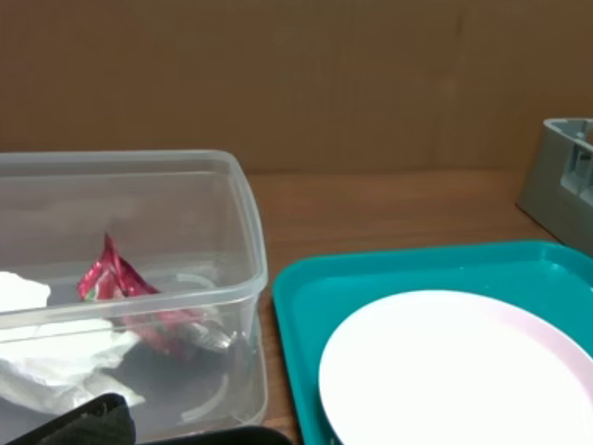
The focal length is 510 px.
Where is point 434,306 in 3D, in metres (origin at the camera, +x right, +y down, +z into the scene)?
(0.104, 0.064, 0.371)

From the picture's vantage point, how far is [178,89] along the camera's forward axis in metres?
0.571

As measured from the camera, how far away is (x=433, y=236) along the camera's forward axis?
0.509 m

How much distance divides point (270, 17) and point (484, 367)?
1.351ft

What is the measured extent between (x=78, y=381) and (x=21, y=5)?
0.388 m

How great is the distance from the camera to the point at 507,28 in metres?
0.591

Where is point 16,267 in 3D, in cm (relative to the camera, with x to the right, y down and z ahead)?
(-20.3, 3.4, 40.7)

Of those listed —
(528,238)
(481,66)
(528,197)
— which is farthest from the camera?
(481,66)

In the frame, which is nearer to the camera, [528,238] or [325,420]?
[325,420]

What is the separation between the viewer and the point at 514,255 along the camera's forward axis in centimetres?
45.9

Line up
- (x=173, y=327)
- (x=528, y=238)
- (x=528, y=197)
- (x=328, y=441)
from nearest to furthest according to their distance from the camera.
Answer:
(x=173, y=327) < (x=328, y=441) < (x=528, y=238) < (x=528, y=197)

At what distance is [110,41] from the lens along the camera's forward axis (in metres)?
0.540

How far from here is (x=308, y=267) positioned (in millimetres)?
423

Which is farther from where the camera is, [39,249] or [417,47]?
[417,47]

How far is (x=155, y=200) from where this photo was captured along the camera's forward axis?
398 millimetres

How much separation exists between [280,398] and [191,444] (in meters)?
0.085

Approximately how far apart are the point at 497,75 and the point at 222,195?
0.415 meters

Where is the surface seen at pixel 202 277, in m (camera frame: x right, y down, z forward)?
(-0.074, 0.044, 0.423)

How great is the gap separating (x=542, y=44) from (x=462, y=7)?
0.125 m

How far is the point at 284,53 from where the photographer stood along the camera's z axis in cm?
56.8

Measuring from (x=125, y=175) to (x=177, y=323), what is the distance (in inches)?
6.63

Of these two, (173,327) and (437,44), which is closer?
(173,327)

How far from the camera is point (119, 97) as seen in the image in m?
0.567
